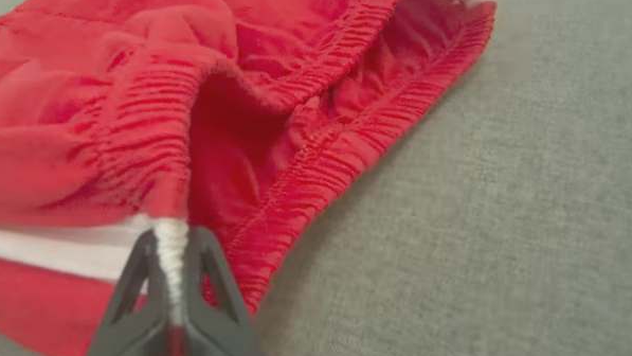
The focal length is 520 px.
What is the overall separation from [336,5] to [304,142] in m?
0.068

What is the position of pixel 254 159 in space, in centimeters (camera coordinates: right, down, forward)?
(-2.0, -0.6, 16.8)

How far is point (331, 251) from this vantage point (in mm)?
153

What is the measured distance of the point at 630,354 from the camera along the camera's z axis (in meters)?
0.129

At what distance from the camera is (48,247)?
0.136m

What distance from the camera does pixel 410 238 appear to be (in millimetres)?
155

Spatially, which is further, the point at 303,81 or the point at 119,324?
the point at 303,81

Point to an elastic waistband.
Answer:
[150,117]

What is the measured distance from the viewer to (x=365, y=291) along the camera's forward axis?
0.467ft

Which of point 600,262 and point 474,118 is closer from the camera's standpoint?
point 600,262

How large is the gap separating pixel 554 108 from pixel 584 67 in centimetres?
3.1

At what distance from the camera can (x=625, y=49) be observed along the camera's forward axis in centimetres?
22.6

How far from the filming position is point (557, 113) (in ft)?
0.640

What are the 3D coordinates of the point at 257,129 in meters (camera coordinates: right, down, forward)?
(-0.019, -0.016, 0.173)

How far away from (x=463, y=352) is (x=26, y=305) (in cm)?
11.5

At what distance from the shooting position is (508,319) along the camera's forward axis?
13.6 cm

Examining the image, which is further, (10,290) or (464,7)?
(464,7)

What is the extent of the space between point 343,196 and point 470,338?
0.059 m
